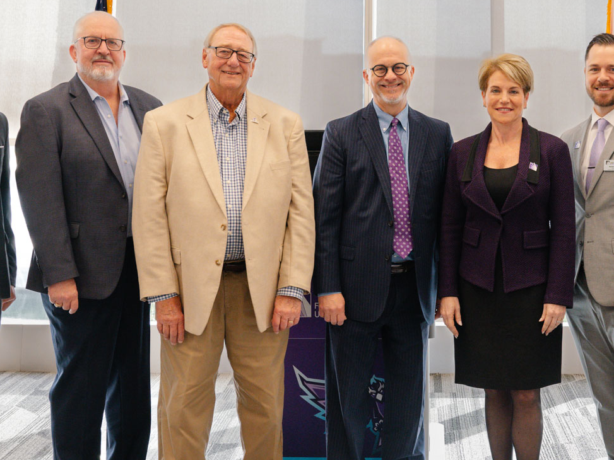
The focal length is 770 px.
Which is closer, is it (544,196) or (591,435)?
(544,196)

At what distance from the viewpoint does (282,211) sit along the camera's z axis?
265cm

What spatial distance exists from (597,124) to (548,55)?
76.0 inches

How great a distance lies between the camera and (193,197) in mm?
2589

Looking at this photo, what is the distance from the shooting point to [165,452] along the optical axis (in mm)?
2766

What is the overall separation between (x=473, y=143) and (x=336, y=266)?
2.11ft

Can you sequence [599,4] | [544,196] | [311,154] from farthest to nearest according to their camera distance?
[599,4], [311,154], [544,196]

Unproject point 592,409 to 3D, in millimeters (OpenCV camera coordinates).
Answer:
(1518, 957, 3992)

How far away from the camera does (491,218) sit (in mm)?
2488

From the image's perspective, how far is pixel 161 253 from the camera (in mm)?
2616

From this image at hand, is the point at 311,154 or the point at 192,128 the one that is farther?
the point at 311,154

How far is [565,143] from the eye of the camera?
252 centimetres

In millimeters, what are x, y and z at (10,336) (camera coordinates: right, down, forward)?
(-1790, 641, 5011)

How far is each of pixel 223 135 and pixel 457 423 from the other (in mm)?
2052

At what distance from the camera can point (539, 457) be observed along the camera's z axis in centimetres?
321

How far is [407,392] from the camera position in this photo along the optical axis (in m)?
2.83

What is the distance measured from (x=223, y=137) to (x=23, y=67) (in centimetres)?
259

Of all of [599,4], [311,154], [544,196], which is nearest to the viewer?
[544,196]

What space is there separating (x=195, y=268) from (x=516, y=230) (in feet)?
3.50

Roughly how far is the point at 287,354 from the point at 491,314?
3.11 ft

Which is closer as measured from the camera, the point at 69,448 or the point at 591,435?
the point at 69,448

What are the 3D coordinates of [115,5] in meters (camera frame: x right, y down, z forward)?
(-1.13, -1.35, 4.70)

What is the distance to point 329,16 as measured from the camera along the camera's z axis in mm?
4551
